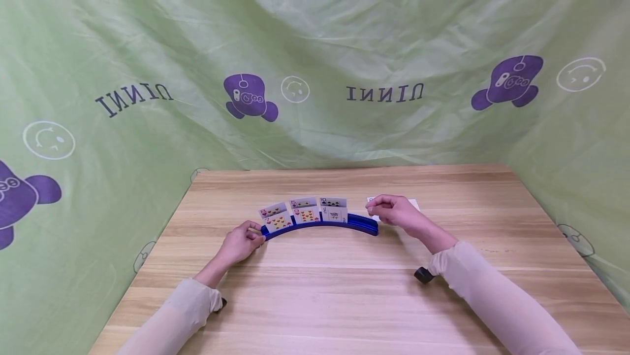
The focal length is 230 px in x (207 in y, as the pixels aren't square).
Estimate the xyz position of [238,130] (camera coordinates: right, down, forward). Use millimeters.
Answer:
(-225, -151, 666)

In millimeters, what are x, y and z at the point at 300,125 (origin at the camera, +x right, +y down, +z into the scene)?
(-41, -159, 635)

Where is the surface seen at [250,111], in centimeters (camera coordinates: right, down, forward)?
(-17.0, -19.0, 59.2)

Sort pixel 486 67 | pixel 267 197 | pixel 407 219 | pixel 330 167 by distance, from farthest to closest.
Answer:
pixel 330 167 > pixel 267 197 > pixel 486 67 > pixel 407 219

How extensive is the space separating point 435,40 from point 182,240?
0.786 meters

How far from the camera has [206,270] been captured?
1.448 feet

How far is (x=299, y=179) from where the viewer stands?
74.7 cm

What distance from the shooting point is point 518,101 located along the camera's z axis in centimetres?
55.7

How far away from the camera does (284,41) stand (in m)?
0.478

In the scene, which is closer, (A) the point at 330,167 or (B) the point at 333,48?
(B) the point at 333,48

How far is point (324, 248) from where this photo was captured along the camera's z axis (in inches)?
22.07

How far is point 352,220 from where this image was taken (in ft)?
1.900

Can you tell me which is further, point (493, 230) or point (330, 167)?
point (330, 167)

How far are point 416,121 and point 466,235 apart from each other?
33.6 centimetres

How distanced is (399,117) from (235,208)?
537 mm

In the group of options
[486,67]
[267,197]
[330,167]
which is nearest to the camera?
[486,67]

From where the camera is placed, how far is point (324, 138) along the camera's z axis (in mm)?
663

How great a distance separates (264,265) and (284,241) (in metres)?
0.079

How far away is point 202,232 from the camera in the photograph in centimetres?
62.5

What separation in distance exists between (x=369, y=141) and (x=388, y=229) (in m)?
0.276

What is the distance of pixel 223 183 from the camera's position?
0.760m

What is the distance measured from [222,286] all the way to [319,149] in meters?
0.456

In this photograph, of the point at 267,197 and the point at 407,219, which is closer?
the point at 407,219
